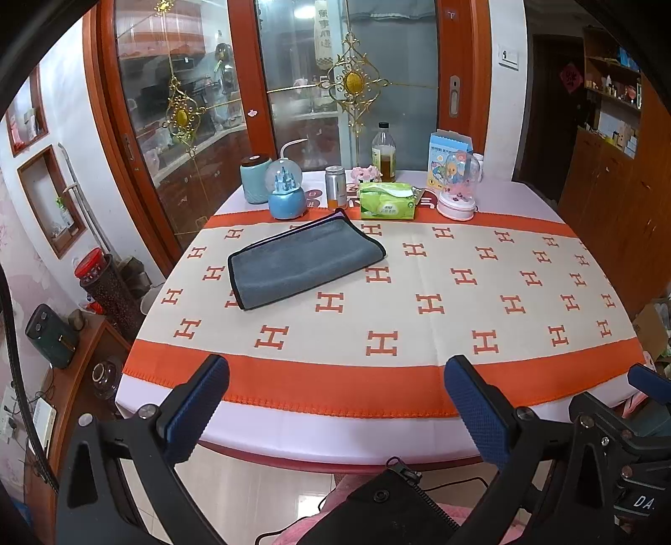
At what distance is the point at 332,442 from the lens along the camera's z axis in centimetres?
28.3

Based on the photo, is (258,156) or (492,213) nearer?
(492,213)

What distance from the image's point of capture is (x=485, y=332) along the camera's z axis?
0.373 m

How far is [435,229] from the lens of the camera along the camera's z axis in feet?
1.900

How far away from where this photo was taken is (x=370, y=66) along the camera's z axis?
0.629m

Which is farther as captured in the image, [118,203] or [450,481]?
[118,203]

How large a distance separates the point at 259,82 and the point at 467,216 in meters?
0.797

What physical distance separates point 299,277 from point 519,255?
509 mm

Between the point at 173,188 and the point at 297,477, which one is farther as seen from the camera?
the point at 173,188

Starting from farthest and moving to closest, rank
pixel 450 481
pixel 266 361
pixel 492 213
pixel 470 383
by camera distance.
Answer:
pixel 450 481, pixel 492 213, pixel 266 361, pixel 470 383

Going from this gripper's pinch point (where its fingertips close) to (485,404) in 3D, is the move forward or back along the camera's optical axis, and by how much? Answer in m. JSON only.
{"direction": "back", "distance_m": 0.057}

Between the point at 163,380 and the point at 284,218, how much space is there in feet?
1.547

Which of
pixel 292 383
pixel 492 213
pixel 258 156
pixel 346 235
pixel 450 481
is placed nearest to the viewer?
pixel 292 383

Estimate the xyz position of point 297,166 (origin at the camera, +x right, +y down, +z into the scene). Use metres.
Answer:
(-0.093, -0.300, 0.605)

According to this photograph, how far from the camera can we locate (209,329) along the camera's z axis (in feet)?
1.380

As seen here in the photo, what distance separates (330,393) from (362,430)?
0.069 m

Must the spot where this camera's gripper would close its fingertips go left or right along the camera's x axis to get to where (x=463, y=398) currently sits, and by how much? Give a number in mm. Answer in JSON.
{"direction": "right", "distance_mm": 54}

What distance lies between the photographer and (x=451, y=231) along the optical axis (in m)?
0.574

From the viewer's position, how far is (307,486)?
0.780 metres

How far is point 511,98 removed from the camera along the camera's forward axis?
583 millimetres

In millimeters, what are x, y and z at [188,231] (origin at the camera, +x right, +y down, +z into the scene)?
(-791, -286, 1225)

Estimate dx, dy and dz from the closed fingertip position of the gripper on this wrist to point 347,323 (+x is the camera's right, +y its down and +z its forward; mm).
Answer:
(21, 28, 282)

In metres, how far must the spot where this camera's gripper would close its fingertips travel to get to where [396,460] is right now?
0.244

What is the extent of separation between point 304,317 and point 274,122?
30.40 inches

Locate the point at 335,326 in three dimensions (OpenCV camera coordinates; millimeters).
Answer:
(3, 68, 410)

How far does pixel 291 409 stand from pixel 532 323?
0.437 meters

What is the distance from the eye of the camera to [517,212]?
0.635m
